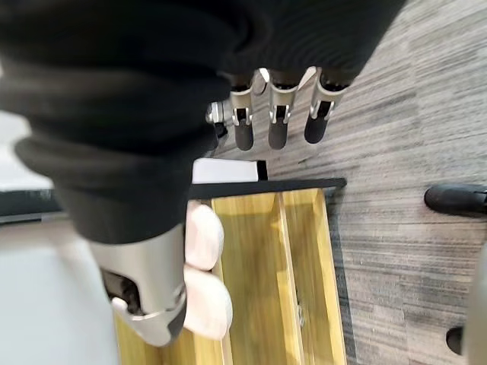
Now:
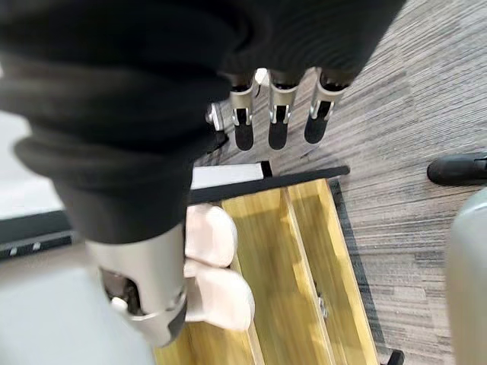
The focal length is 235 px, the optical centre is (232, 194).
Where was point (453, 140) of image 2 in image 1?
[454, 168]
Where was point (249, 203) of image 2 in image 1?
[240, 203]
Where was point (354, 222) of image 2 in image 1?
[343, 235]
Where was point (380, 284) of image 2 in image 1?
[360, 300]
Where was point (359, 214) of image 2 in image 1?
[350, 227]
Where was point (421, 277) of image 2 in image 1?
[403, 299]
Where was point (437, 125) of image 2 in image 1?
[440, 151]
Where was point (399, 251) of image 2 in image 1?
[384, 270]
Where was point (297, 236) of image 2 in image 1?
[286, 243]
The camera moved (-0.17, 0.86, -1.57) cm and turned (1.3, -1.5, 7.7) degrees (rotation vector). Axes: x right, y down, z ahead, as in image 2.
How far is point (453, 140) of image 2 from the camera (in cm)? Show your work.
Match in image 1: (454, 168)
Lens distortion: small
With the camera's turn undone = (454, 168) rotated by (-1.3, 1.5, -7.7) degrees = (460, 142)
Parallax in x = 460 - 453 = 7 px, too small to triangulate
Depth: about 48.7 cm
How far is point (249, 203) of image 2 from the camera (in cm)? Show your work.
Match in image 1: (240, 203)
Lens distortion: small
With the camera's turn undone = (240, 203) rotated by (-1.3, 1.5, -7.7) degrees = (248, 207)
Parallax in y = 207 - 203 = 4 px, too small to triangulate
Depth: about 53.9 cm
